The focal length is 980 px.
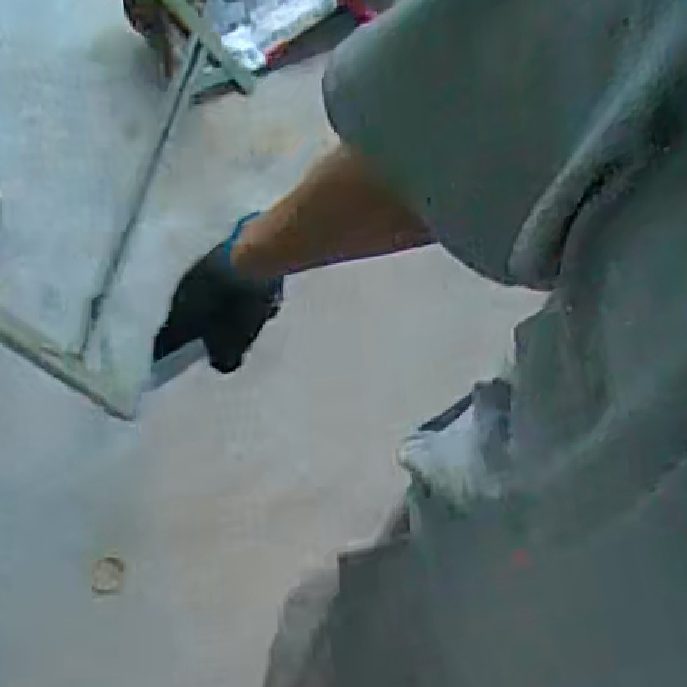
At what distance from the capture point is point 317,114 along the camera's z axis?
1547 millimetres

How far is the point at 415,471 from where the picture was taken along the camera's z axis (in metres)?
0.637

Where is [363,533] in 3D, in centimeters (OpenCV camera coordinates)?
(2.8, 27.7, 147.4)

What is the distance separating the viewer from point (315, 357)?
4.215 feet

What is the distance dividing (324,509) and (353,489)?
0.056 meters

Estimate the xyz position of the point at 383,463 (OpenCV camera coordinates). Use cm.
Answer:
(5.5, 17.1, 143.4)

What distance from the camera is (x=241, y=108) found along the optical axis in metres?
1.448

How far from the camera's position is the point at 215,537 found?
4.533 feet

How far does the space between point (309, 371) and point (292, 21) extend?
2.203 feet

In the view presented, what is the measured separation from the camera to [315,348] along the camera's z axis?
4.182 feet

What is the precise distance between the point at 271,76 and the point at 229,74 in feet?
0.349

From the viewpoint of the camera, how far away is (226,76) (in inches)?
56.38

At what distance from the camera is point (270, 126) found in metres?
1.496

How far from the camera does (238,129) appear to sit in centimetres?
145.1

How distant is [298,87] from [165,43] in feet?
1.012

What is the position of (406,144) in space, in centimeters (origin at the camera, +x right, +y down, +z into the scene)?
(2.5, -8.2, 40.2)
